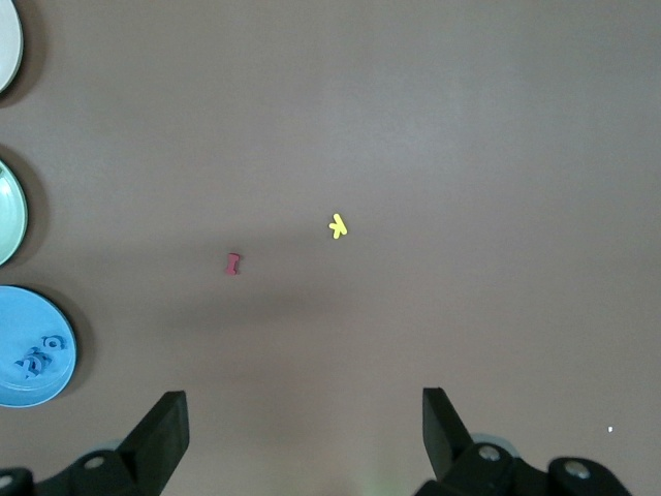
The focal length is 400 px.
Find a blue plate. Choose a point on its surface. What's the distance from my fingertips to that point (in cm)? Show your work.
Where the fingertips would meet: at (306, 395), depth ≈ 16.4 cm
Blue plate: at (37, 341), depth ≈ 62.4 cm
Ahead = object depth - fingertip depth = 62.4 - 16.4 = 46.0 cm
Right of the fingertips ≈ -45.5 cm
Down from the fingertips ≈ 8.5 cm
Total distance = √(ahead² + right² + down²) = √(46.0² + (-45.5)² + 8.5²) = 65.3 cm
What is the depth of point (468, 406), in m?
0.644
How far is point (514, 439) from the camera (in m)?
0.654
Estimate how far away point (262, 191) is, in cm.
58.9
